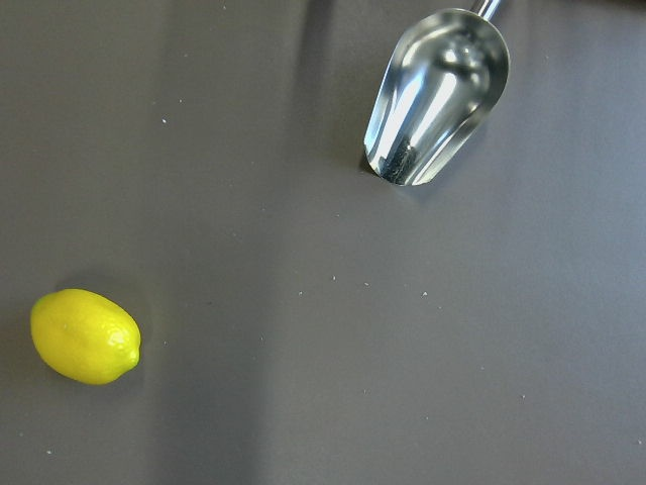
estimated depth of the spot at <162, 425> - 39.0cm
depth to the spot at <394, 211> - 40.2cm
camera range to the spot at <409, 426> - 38.9cm
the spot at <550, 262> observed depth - 39.8cm
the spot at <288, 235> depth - 40.1cm
